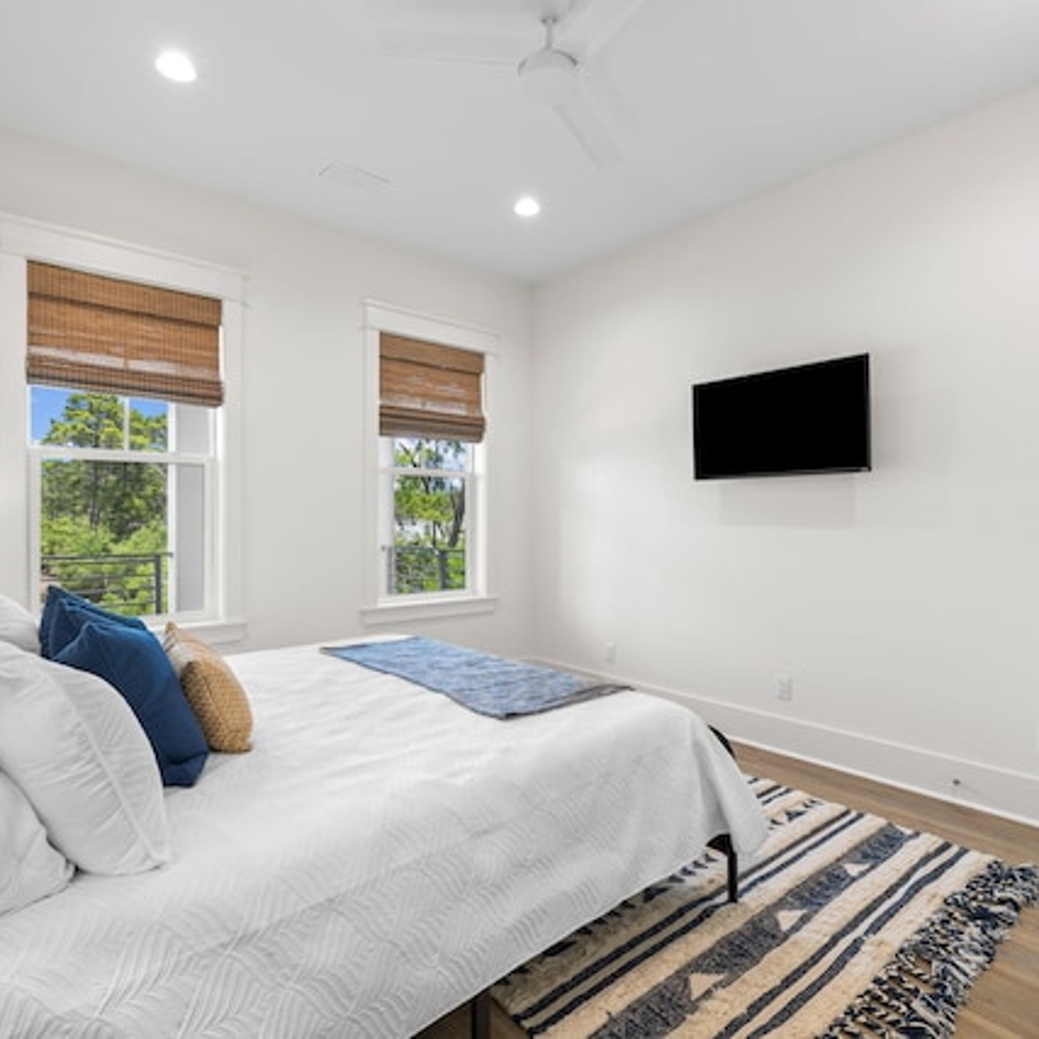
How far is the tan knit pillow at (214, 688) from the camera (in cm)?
174.1
